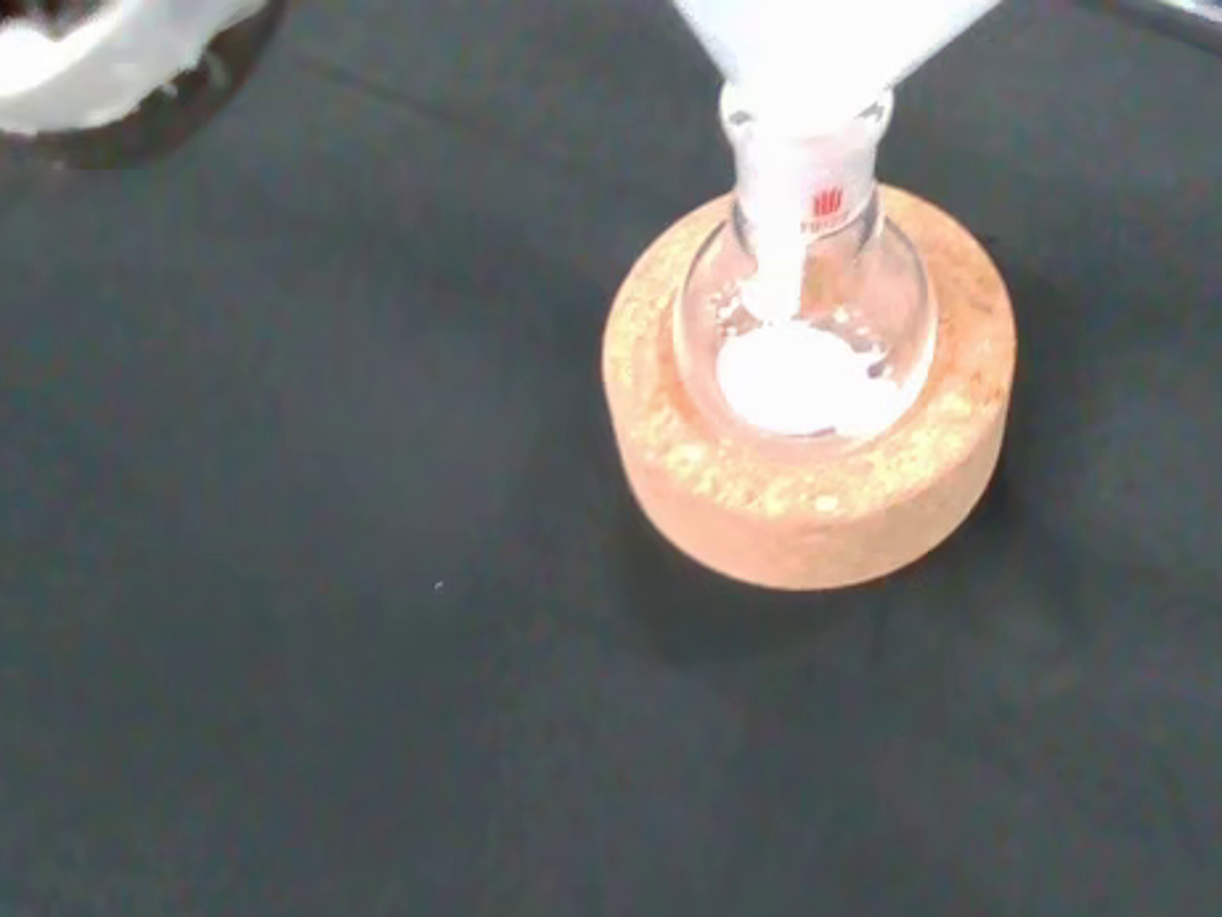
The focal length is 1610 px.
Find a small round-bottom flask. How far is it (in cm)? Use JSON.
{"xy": [804, 319], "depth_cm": 29.1}
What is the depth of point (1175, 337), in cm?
33.5
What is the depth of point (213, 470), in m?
0.35
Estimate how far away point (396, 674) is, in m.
0.32
